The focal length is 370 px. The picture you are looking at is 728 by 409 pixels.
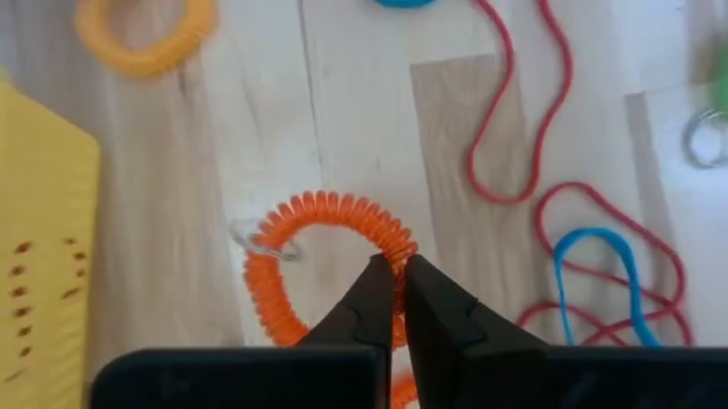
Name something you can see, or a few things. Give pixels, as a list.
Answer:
- orange coil ring (331, 216)

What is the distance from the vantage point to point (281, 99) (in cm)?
15.9

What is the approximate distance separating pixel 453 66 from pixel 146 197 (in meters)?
0.144

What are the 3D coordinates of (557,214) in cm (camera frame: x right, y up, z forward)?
(8.2, -0.3, 15.8)

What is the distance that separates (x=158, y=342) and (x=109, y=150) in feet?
0.283

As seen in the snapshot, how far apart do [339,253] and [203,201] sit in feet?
0.207

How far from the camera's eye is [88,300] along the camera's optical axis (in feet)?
0.514

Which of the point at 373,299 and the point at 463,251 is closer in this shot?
the point at 373,299

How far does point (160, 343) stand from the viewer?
0.159 meters

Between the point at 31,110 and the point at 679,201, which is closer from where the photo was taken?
the point at 31,110

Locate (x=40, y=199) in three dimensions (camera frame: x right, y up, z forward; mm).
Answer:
(-110, 3, 123)

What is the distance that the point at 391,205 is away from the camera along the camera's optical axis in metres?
0.158

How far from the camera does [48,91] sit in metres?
0.159

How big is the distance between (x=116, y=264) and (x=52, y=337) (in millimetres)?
35

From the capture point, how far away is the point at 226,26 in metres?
0.159

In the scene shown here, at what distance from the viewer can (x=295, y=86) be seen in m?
0.159

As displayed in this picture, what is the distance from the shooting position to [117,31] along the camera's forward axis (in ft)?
0.517

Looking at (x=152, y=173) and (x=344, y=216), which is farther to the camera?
(x=152, y=173)
